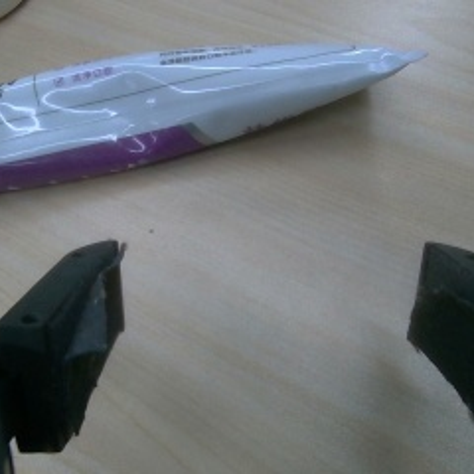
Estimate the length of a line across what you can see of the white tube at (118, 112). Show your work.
Real size ~ 3.7 cm
Opposite edges: (107, 59), (130, 165)
Apparent size = sqrt((130 - 107)**2 + (165 - 59)**2) = 108 px
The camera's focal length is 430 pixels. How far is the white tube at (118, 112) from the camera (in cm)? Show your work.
Depth = focal length * real size / apparent size = 430 * 3.7 / 108 = 14.7 cm
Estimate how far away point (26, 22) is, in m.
0.208
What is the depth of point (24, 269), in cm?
14.7
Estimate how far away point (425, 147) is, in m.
0.150
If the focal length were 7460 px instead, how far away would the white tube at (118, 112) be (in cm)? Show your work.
Depth = focal length * real size / apparent size = 7460 * 3.7 / 108 = 255.6 cm
